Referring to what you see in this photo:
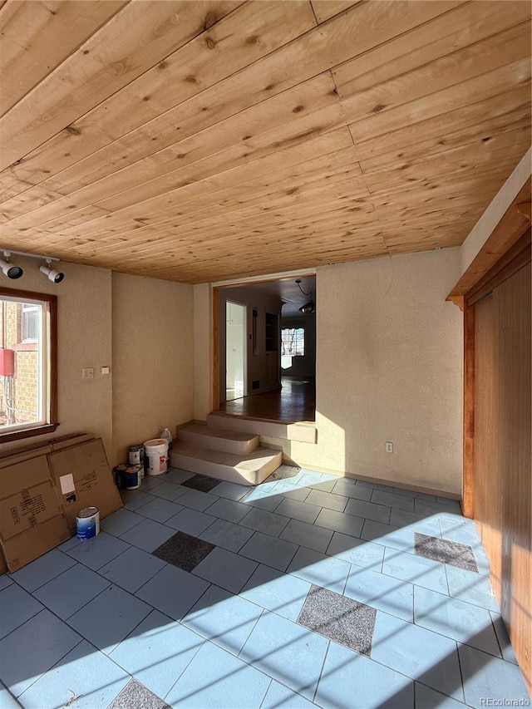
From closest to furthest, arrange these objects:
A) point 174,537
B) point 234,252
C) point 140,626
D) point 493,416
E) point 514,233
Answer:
1. point 514,233
2. point 140,626
3. point 493,416
4. point 174,537
5. point 234,252

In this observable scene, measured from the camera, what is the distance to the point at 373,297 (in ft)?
10.5

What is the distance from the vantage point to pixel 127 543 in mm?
2301

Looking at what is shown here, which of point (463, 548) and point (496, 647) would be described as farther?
point (463, 548)

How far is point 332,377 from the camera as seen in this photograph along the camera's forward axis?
3443 millimetres

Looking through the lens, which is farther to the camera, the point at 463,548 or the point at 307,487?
the point at 307,487

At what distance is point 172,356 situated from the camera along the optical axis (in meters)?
4.18

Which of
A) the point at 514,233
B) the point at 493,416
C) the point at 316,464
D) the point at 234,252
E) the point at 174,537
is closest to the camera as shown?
the point at 514,233

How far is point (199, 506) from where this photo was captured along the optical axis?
2.80 meters

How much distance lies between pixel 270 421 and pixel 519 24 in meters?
3.63

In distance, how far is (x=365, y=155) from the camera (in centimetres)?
129

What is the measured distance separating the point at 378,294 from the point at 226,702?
3.23 metres

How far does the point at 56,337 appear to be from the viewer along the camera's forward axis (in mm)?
2828

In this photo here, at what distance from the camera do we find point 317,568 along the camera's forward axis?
2.02 m

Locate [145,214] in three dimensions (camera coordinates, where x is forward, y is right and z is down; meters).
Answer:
(1.86, -0.77, -0.90)

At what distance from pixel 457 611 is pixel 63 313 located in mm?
3875

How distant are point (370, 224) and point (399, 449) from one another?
2.31 meters

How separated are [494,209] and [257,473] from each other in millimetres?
3038

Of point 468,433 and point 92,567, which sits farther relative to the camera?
point 468,433

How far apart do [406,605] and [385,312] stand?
8.12ft

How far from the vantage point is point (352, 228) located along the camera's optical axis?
2203 mm

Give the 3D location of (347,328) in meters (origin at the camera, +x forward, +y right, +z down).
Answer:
(3.35, 0.94, -0.30)

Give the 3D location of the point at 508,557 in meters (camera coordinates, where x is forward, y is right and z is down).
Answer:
(1.63, 1.37, 1.15)
